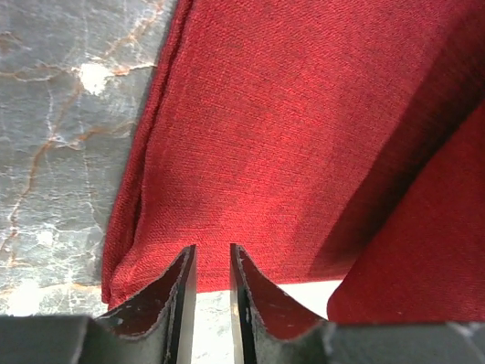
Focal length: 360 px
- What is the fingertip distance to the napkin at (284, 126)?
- Roughly 68 millimetres.
